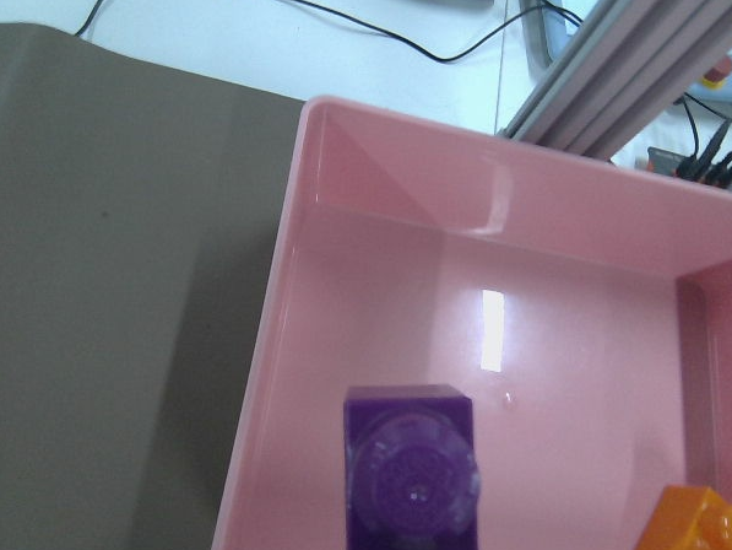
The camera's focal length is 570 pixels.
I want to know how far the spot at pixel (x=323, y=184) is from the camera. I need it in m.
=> 0.370m.
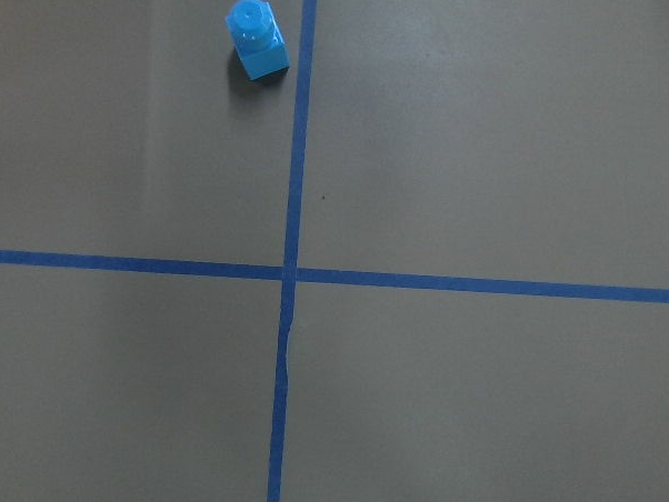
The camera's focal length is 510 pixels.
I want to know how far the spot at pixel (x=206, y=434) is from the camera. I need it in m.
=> 0.372m.
